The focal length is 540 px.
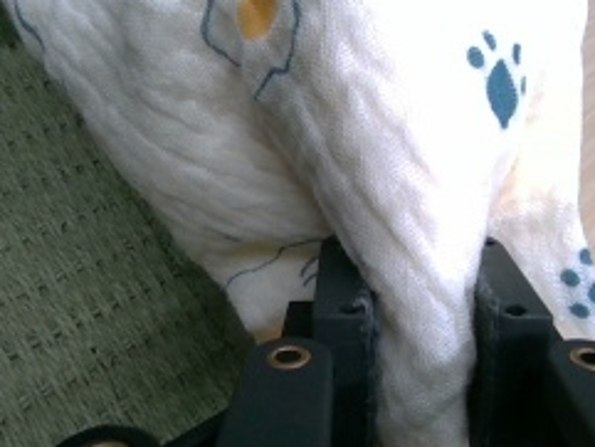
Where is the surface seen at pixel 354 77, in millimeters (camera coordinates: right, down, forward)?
(8, -21, 77)

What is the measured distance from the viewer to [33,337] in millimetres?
264

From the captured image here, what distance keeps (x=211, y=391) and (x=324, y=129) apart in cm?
22.6

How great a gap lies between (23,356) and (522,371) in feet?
0.81

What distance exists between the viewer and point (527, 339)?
72 millimetres

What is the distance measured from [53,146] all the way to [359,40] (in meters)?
0.26

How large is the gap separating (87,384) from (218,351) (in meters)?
0.06

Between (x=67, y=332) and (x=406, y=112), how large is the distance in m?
0.24

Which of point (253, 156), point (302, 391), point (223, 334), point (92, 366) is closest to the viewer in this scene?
point (302, 391)

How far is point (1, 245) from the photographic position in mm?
275

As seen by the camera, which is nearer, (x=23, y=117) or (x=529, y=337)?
(x=529, y=337)

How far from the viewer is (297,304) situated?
92 mm

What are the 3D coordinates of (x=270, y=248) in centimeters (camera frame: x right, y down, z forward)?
(-0.5, 0.5, 11.0)

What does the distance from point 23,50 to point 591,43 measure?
0.50 meters

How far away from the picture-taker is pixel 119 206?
29.9 centimetres

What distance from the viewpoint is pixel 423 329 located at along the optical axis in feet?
0.26

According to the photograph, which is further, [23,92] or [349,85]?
[23,92]

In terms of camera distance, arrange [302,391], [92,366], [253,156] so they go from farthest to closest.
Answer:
[92,366]
[253,156]
[302,391]

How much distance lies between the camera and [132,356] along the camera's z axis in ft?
0.89

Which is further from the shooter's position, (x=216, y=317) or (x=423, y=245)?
(x=216, y=317)

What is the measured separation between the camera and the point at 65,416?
0.837 ft

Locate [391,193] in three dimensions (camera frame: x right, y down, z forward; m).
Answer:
(0.014, -0.004, 0.077)

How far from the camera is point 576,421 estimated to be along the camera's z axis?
59mm
